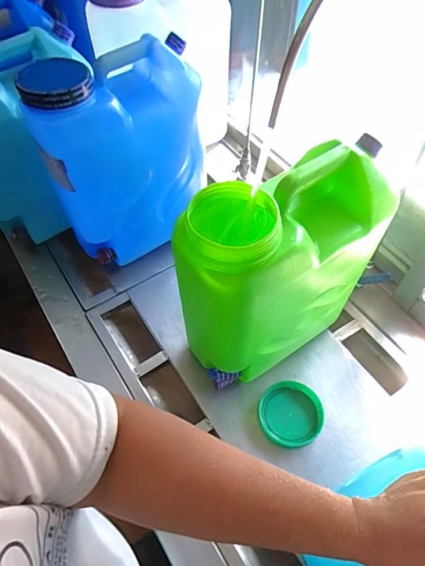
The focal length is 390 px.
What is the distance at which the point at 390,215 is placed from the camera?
558 mm

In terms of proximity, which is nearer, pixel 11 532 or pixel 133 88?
pixel 11 532

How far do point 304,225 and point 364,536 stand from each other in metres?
0.378

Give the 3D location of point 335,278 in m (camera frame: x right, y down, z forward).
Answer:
(0.187, -0.005, 0.592)

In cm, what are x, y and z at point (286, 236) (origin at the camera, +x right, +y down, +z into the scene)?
(9.2, -5.7, 48.7)

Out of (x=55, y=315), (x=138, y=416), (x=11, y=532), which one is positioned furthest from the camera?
(x=55, y=315)

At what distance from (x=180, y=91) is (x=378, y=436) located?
2.406 feet

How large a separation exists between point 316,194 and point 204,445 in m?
0.388

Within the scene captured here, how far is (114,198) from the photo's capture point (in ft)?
2.577

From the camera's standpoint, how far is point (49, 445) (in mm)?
248

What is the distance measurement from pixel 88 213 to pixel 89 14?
0.418 m

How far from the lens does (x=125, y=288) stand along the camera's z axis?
92.6cm

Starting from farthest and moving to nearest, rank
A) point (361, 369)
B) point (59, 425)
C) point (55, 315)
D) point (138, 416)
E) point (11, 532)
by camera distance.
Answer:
point (55, 315) → point (361, 369) → point (138, 416) → point (59, 425) → point (11, 532)

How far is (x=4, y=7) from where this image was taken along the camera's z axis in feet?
3.365

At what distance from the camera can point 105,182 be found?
77.4 cm

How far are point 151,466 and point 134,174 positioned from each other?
605 millimetres

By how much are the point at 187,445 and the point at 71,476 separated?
9.1 cm

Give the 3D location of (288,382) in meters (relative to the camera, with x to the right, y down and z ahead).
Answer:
(0.151, 0.199, 0.758)

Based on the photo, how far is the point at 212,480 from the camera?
0.968 feet

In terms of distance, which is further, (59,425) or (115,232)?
(115,232)

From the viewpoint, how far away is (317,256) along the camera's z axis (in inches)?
20.75

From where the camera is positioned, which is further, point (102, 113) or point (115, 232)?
point (115, 232)

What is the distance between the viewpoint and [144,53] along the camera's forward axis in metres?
0.711
